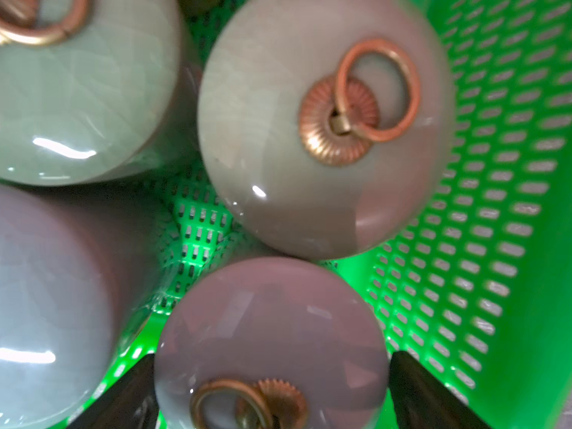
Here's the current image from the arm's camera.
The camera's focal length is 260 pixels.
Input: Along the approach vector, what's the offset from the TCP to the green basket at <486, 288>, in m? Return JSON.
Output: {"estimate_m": 0.017}
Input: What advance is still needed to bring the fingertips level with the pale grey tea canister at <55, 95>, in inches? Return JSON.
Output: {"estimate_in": 0.6}
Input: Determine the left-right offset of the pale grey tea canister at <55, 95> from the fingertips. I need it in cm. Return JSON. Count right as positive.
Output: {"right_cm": -6.1}
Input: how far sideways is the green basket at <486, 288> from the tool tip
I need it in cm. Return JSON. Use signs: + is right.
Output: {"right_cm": 8.3}
